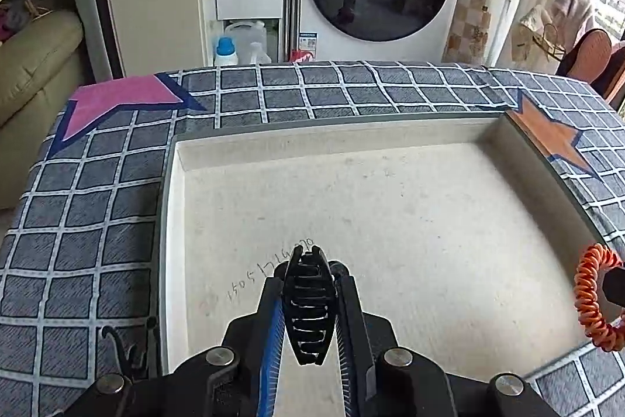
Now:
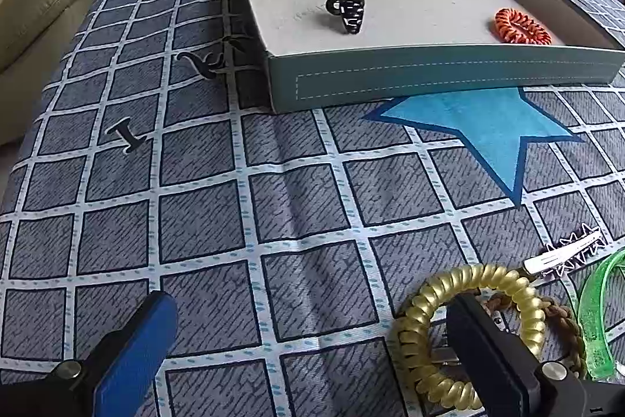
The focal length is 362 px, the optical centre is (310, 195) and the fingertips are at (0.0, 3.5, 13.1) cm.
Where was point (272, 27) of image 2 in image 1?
[201, 306]
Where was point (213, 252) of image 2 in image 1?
out of view
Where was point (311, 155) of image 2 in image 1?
out of view
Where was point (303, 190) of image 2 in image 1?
out of view
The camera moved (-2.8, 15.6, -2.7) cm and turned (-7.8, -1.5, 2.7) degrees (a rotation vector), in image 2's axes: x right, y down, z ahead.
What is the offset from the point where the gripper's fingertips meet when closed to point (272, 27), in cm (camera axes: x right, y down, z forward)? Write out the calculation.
Match in image 1: (201, 306)
Lens distortion: too large to triangulate
Estimated depth: about 22.8 cm
Right of the camera: about -2.6 cm
Down from the camera: about -11.5 cm
From the fingertips = (right, down, depth) - fingertips = (-2.6, -11.5, 22.8) - (0.0, 3.5, 13.1) = (-2.6, -15.0, 9.7) cm
Between the fingers? no
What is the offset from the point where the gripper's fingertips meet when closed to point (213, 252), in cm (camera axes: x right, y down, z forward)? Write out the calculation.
Match in image 1: out of view, so can't triangulate
Estimated depth: about 13.9 cm
Right of the camera: about -3.9 cm
Down from the camera: about 2.3 cm
From the fingertips = (right, down, depth) - fingertips = (-3.9, 2.3, 13.9) - (0.0, 3.5, 13.1) = (-3.9, -1.2, 0.8) cm
Between the fingers? maybe
